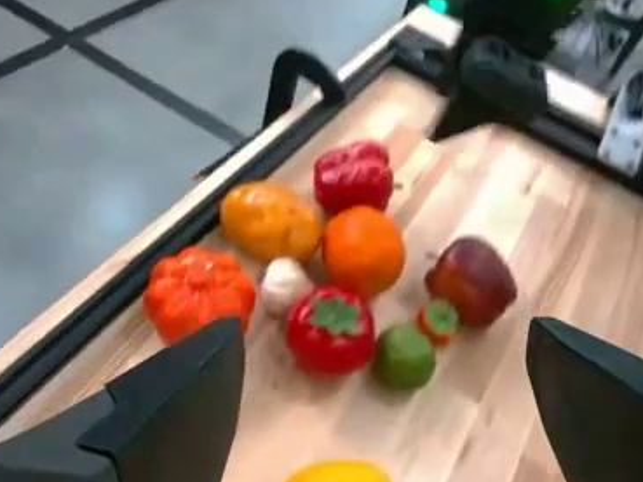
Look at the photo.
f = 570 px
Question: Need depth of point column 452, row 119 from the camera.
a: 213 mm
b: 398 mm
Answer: b: 398 mm

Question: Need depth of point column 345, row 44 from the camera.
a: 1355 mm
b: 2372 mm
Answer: b: 2372 mm

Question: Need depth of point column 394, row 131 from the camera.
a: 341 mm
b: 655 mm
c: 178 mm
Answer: b: 655 mm

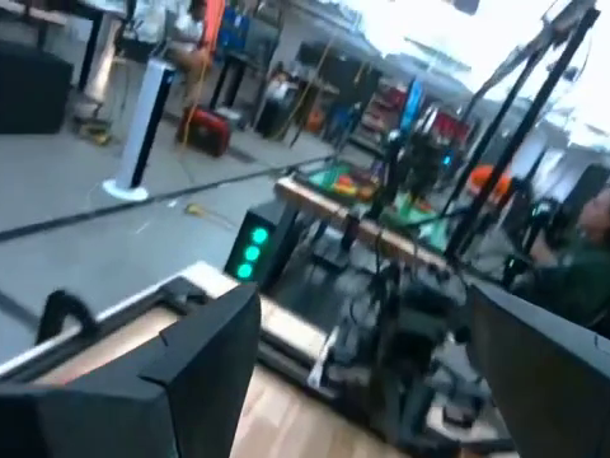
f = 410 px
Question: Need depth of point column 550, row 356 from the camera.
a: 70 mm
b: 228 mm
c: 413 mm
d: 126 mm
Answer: a: 70 mm

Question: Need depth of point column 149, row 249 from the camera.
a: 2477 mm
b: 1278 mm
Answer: a: 2477 mm

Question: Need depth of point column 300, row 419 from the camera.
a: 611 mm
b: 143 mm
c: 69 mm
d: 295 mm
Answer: a: 611 mm

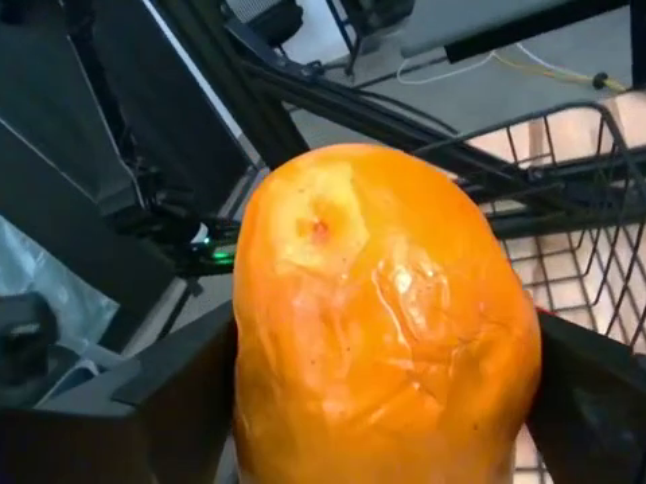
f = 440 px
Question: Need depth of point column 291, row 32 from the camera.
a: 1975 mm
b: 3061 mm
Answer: b: 3061 mm

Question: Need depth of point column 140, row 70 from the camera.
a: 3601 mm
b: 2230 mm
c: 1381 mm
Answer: b: 2230 mm

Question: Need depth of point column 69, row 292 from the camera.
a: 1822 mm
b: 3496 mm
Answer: a: 1822 mm

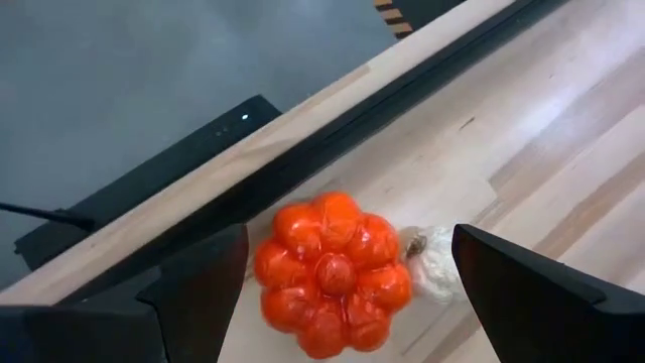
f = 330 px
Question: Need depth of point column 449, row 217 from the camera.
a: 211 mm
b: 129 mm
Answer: a: 211 mm

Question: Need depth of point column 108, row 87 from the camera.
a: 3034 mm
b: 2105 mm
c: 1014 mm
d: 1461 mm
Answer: c: 1014 mm

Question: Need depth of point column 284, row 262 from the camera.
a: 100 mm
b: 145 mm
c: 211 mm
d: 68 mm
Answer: b: 145 mm

